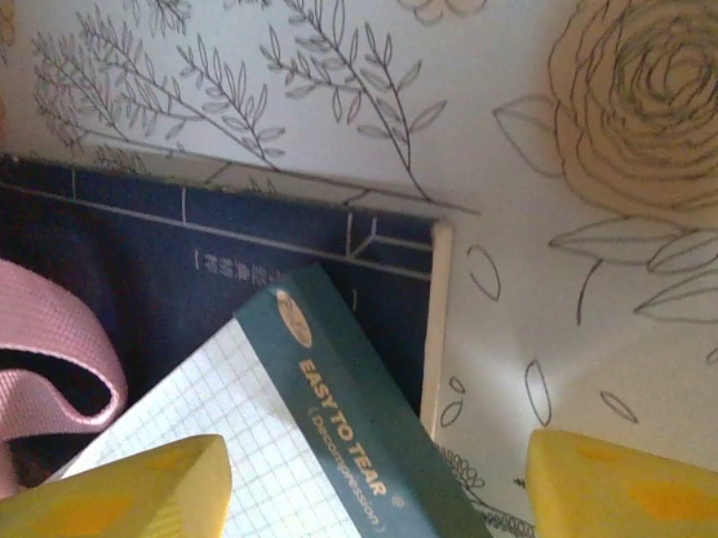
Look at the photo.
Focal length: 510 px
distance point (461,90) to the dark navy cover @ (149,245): 9.1 centimetres
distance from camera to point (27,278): 14.1 centimetres
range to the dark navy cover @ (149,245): 13.5 centimetres
